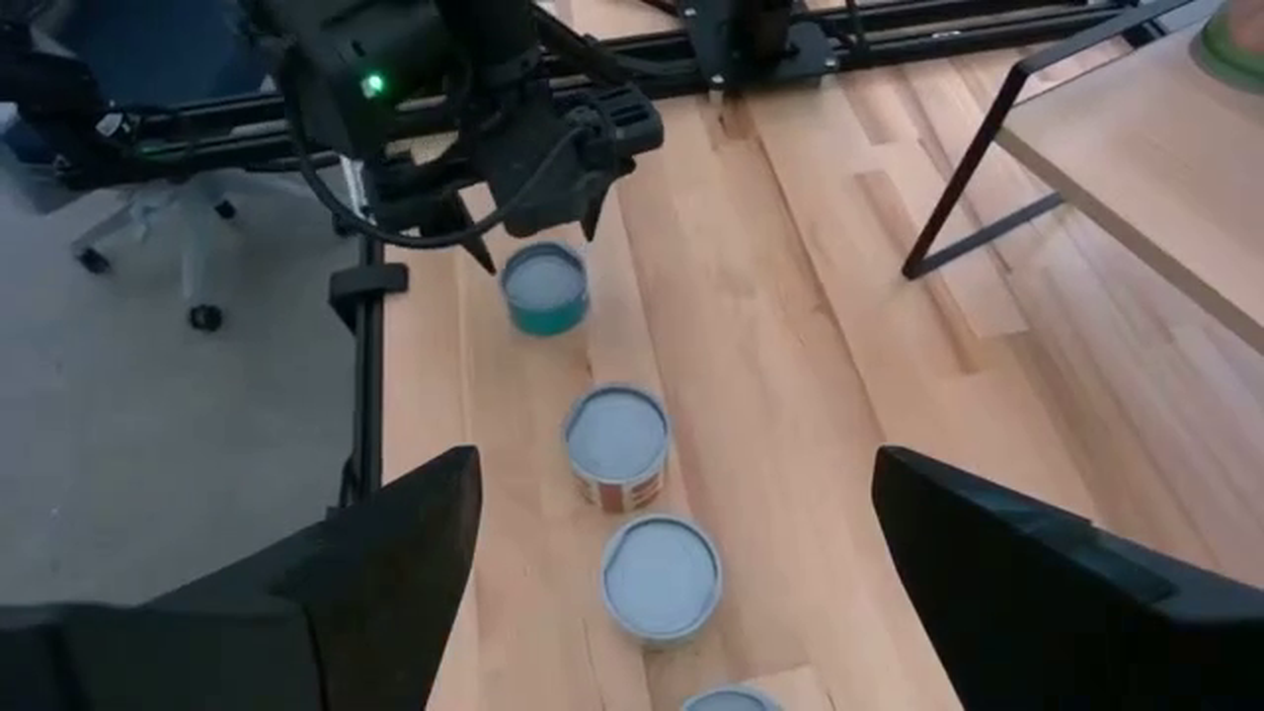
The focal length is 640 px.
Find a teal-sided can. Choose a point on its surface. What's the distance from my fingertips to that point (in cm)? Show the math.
Where the fingertips would meet: at (689, 469), depth ≈ 10.9 cm
Teal-sided can: at (546, 275), depth ≈ 46.7 cm
Forward = object depth - fingertip depth = 46.7 - 10.9 = 35.8 cm
Right of the fingertips ≈ -6.9 cm
Down from the fingertips ≈ -8.0 cm
Straight-line distance = √(forward² + right² + down²) = √(35.8² + (-6.9)² + (-8.0)²) = 37.3 cm
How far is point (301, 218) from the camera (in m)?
1.705
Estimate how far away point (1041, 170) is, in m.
0.357
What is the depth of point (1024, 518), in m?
0.077
